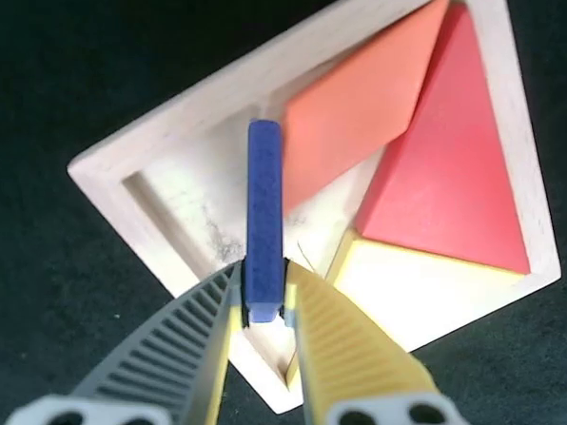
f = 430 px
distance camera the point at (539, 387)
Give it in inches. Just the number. 7.7
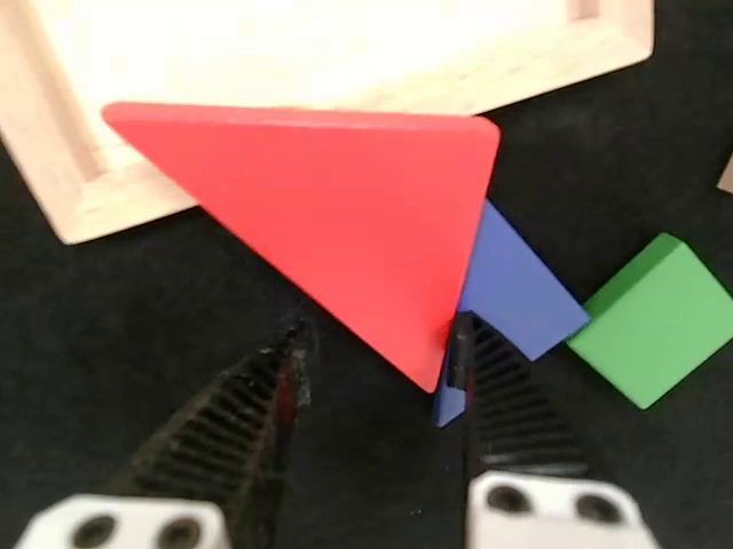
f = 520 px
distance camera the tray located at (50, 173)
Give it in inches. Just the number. 3.9
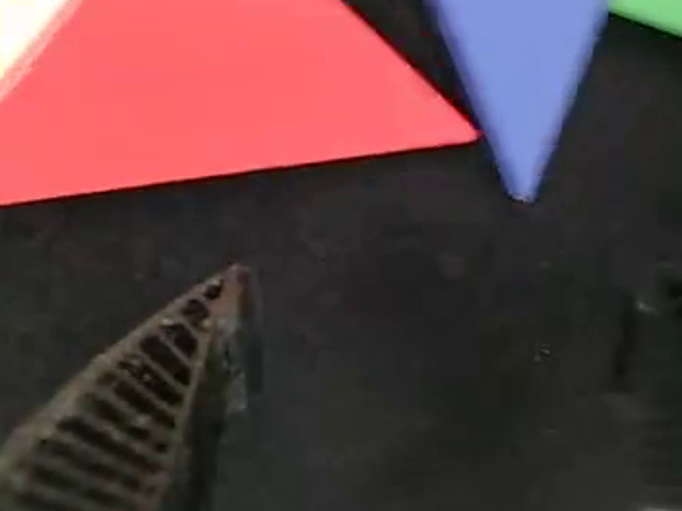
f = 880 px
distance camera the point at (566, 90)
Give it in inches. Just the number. 6.3
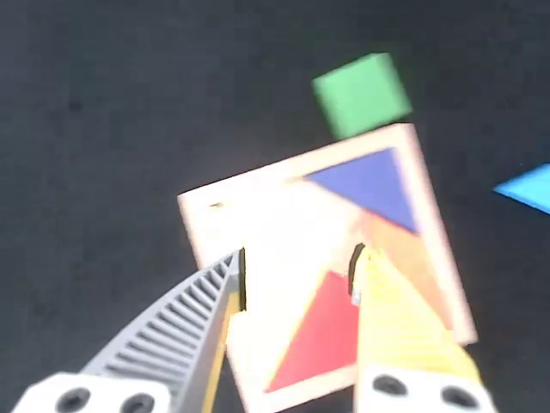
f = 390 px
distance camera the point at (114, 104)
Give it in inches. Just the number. 8.1
